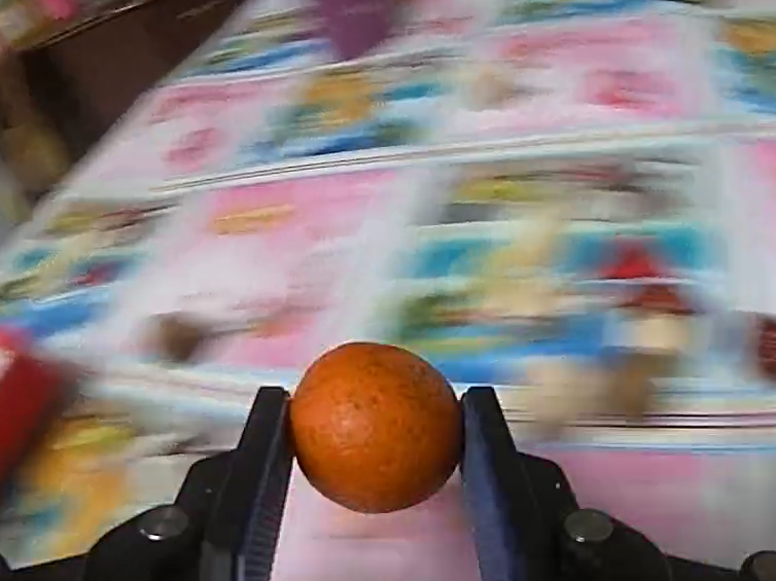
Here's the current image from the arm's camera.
To fit around the brown round fruit at (x=376, y=418), the fingers should spread 3.0 centimetres.
